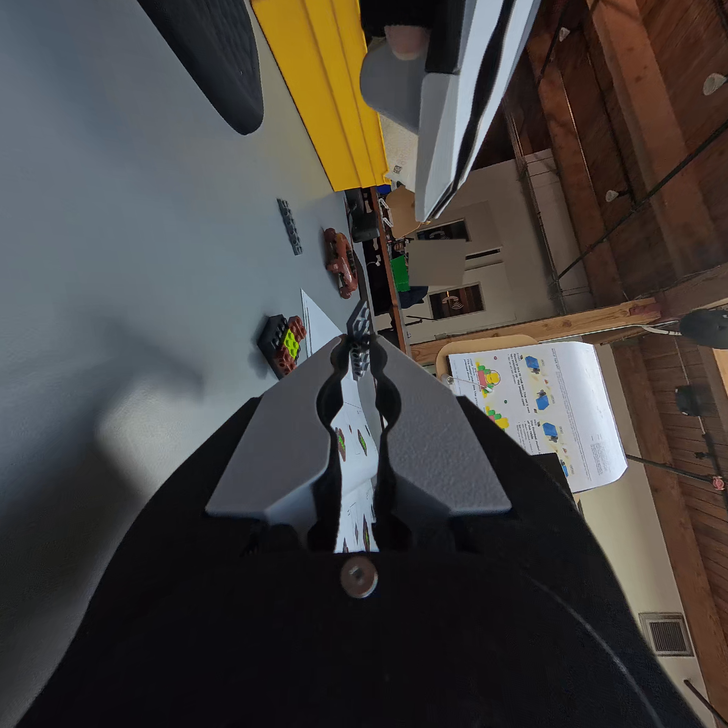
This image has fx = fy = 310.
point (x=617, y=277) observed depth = 381.5 centimetres.
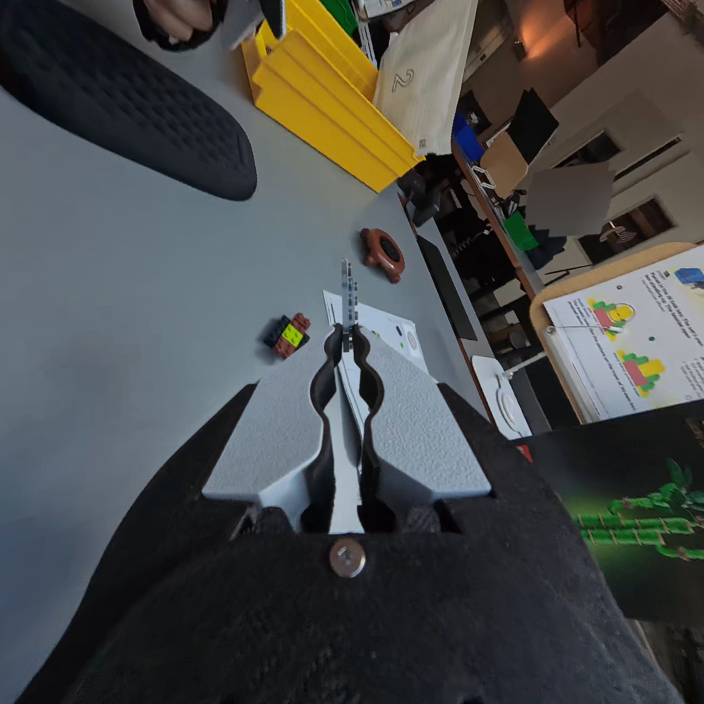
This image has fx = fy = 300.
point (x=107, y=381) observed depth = 16.4 centimetres.
